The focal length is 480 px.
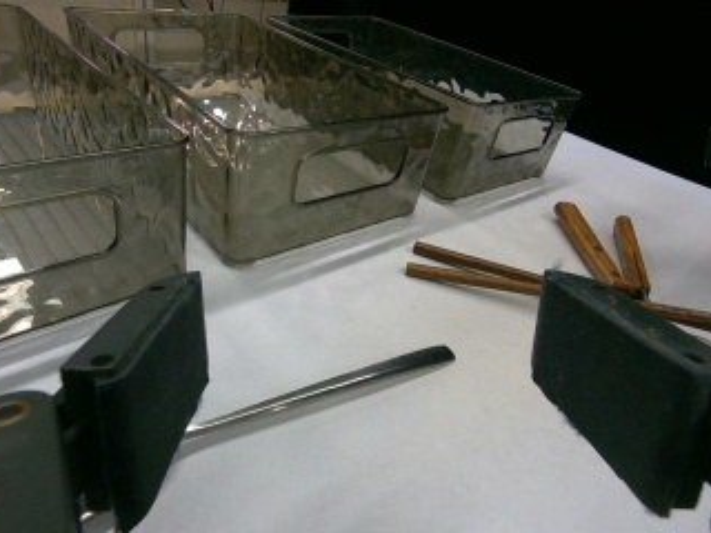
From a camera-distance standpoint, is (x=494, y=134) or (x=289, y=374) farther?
(x=494, y=134)

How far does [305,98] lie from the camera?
1.406 feet

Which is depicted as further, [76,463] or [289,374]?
[289,374]

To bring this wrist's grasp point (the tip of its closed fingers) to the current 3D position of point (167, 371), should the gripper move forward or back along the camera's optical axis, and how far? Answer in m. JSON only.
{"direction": "back", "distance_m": 0.035}

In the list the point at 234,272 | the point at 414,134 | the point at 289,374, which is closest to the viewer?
the point at 289,374

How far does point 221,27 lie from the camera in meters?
0.44

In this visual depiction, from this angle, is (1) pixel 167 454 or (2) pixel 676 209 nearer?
(1) pixel 167 454

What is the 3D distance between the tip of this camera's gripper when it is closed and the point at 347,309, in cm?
13.6

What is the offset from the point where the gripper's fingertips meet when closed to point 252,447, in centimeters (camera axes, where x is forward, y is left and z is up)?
(6.1, 4.2, -5.9)

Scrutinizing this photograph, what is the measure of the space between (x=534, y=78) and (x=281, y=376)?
1.214ft

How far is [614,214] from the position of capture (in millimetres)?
412

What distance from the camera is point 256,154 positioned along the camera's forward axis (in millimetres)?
224

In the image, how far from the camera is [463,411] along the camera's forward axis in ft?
0.68

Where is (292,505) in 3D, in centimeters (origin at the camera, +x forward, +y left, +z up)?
(16.0, 2.1, -8.0)

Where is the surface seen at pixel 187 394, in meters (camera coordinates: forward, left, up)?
(0.088, 0.031, -0.024)

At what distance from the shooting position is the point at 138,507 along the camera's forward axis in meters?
0.07

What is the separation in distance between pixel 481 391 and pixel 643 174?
411mm

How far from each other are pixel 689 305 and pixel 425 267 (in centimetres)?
17.7

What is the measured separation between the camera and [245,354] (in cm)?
21.1

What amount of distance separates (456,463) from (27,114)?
0.40m

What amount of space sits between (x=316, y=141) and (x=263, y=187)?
3.6 centimetres

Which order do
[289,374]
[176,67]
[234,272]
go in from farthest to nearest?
1. [176,67]
2. [234,272]
3. [289,374]

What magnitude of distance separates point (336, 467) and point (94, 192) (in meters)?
0.14

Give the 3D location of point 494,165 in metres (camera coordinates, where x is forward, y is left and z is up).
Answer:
(0.380, -0.107, 0.079)

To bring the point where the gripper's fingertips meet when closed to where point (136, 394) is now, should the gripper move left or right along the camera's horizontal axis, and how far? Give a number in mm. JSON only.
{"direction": "left", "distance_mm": 35}

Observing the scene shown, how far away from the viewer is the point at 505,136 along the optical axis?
36.8 centimetres

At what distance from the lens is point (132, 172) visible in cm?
18.7
